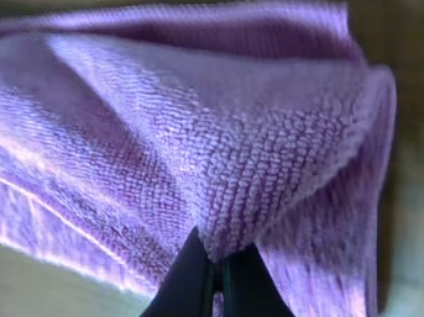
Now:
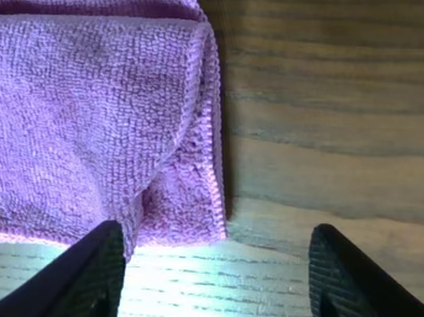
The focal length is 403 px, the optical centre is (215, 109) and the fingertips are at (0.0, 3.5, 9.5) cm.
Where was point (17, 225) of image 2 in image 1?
[125, 246]
